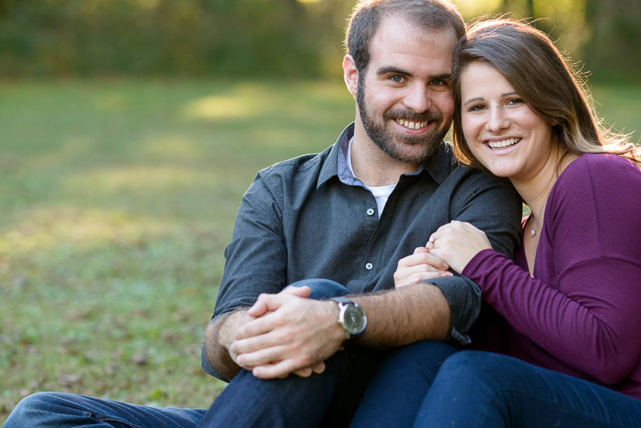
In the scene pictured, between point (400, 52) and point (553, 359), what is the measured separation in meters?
1.47

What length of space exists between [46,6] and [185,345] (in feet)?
68.1

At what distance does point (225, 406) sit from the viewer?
2.56 meters

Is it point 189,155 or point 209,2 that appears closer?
point 189,155

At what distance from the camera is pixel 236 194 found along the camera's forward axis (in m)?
11.2

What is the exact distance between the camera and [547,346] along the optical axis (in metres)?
2.66

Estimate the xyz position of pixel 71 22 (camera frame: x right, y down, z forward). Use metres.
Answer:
(-7.33, -5.65, 24.09)

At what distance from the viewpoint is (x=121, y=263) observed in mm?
7816

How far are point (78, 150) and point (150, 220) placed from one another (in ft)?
19.3

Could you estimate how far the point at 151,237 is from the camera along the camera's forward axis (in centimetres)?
888

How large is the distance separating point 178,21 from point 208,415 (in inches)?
926

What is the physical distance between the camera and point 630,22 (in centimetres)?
2406

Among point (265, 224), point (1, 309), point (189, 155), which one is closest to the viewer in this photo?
point (265, 224)

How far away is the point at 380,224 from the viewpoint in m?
3.43

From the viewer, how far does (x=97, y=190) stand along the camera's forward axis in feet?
37.7

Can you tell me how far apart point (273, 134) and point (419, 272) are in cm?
1386

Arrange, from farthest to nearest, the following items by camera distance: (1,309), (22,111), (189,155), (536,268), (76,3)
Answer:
(76,3) → (22,111) → (189,155) → (1,309) → (536,268)

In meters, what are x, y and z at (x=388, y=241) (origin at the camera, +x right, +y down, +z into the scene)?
(0.29, 0.11, 3.41)

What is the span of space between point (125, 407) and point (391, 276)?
1.17 metres

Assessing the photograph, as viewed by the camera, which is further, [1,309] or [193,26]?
[193,26]

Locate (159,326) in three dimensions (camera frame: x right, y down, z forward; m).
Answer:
(-1.20, 0.84, 6.09)

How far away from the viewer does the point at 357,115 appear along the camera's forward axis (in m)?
3.81
